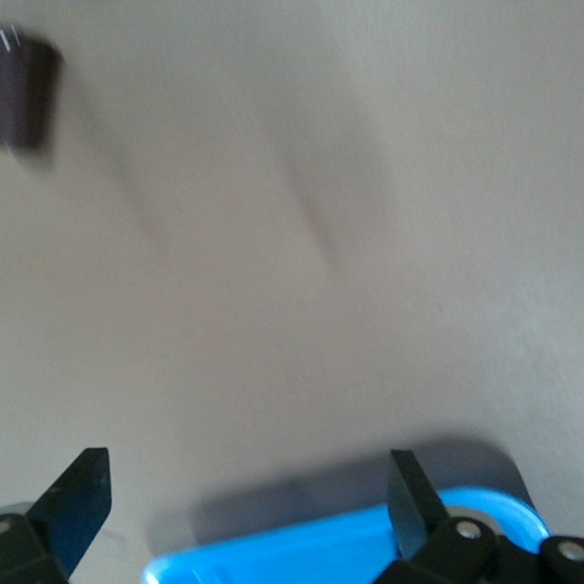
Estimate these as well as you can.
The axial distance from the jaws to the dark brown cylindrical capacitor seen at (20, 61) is 10.0 centimeters.
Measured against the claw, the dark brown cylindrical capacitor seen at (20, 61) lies left.
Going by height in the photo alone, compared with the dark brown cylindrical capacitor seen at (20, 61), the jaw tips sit lower.
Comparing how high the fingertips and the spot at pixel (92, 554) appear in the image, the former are higher.
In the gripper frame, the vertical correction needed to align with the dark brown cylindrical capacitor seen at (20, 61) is 17.9 centimeters up.
